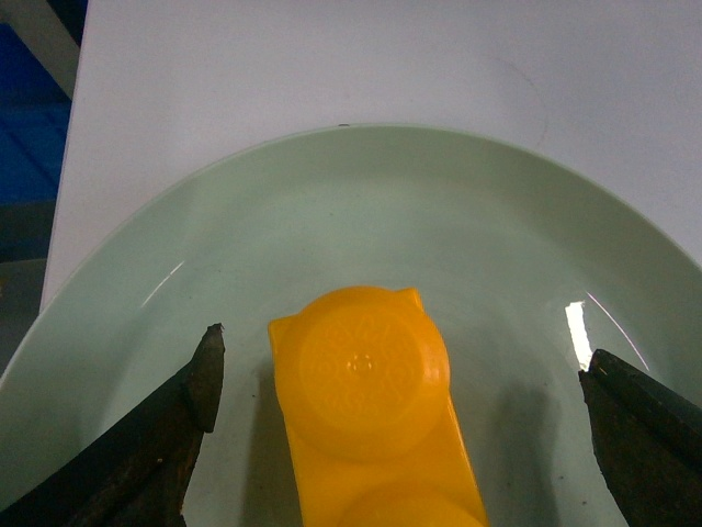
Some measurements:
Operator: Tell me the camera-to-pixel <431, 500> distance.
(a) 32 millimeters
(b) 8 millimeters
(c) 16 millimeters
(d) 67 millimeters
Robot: d
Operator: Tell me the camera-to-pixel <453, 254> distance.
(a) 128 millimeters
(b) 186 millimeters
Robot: a
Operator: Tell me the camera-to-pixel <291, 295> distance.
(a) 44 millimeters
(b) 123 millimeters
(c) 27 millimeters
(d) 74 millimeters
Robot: b
